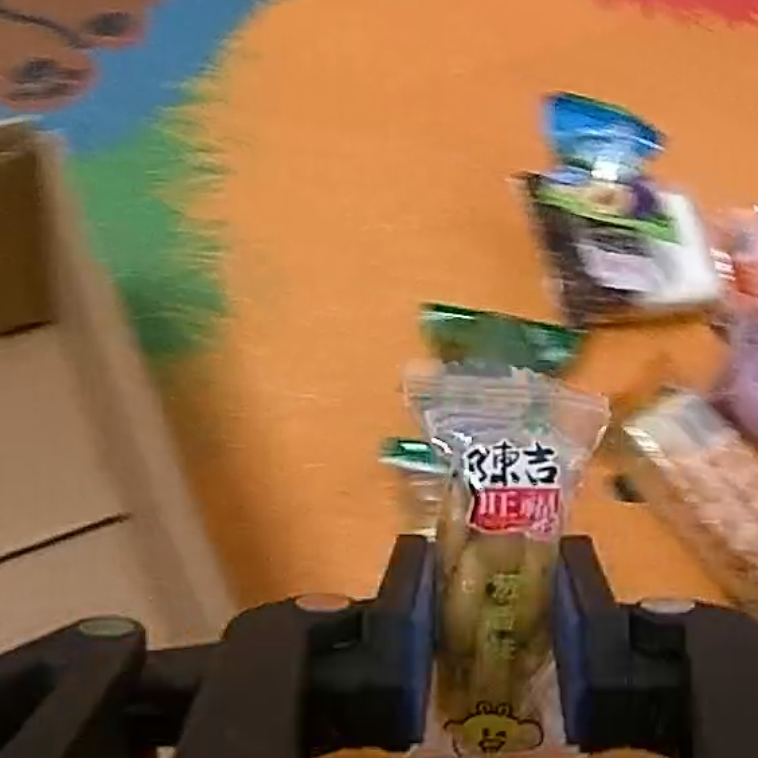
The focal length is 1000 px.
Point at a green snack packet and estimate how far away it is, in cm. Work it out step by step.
Pixel: (457, 338)
Edges: (421, 331), (577, 354)
Size in pixels = √((577 - 421)² + (354 - 331)²) = 158 px
Real size ≈ 5.6 cm
Distance from the camera = focal length × real size / size in pixels = 1000 × 5.6 / 158 = 35.4 cm
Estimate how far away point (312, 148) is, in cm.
38.4
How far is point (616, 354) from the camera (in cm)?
37.9
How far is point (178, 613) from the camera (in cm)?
24.4
